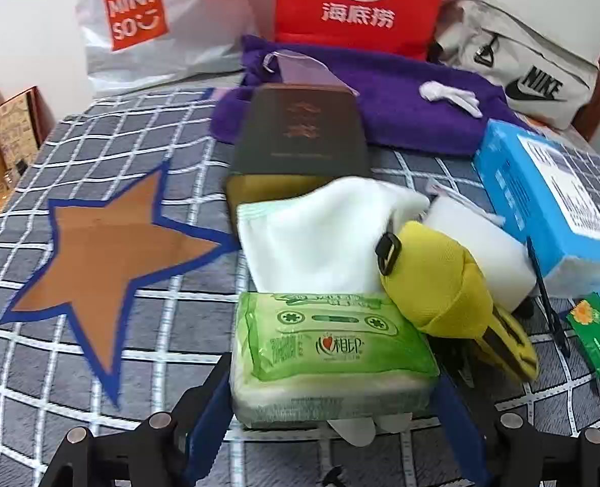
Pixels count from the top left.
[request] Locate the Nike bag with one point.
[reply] 523,67
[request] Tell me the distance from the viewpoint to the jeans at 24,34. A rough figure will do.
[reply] Can't see any jeans.
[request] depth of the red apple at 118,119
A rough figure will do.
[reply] Not found.
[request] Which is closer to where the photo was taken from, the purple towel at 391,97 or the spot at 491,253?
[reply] The spot at 491,253.
